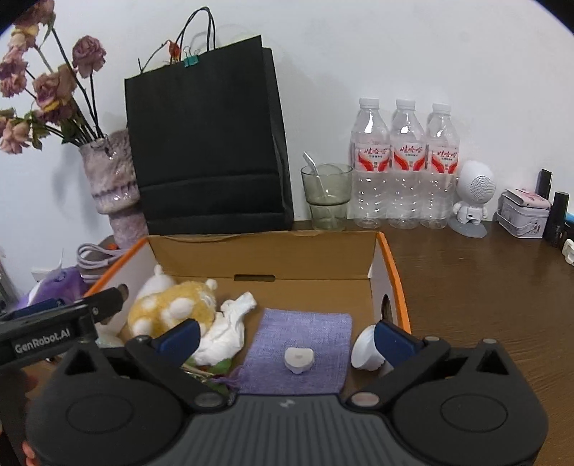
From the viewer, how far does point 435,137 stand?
1.168 ft

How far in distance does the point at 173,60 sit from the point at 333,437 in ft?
1.612

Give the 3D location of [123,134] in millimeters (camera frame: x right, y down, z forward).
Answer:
(-299, -225, 379)

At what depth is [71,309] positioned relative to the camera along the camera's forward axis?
115mm

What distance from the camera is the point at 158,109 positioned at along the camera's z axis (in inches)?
13.09

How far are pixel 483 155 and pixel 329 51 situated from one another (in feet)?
1.129

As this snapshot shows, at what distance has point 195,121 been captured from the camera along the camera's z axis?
339 millimetres

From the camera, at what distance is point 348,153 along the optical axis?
442 millimetres

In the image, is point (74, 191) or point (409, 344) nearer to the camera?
point (409, 344)

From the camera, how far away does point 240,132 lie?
336 mm

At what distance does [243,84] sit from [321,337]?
1.076 feet

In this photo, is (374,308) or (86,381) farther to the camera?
(374,308)

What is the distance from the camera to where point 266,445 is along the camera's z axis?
4.2 centimetres

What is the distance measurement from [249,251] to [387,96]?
1.137ft

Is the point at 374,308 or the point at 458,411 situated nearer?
the point at 458,411

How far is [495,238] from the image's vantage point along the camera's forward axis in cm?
39.0

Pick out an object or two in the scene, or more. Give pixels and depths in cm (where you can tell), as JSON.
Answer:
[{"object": "glass", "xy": [325, 195]}, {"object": "purple cloth pouch", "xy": [323, 330], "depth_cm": 26.6}, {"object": "white figurine", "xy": [472, 197], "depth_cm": 37.8}, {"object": "plush toy", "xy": [172, 308], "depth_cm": 23.1}]

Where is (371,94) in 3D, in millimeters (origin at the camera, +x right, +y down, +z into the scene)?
(140, -277, 374)
